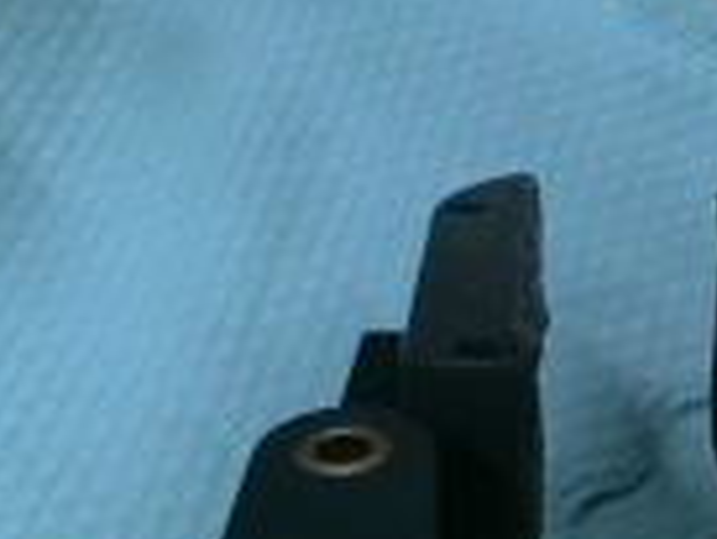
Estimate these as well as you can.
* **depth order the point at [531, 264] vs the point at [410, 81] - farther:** the point at [410, 81]
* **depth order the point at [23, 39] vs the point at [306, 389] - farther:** the point at [23, 39]
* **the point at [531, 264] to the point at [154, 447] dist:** 5.9 centimetres
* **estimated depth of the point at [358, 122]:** 14.4 centimetres
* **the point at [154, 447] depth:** 12.8 centimetres
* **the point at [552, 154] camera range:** 13.8 centimetres
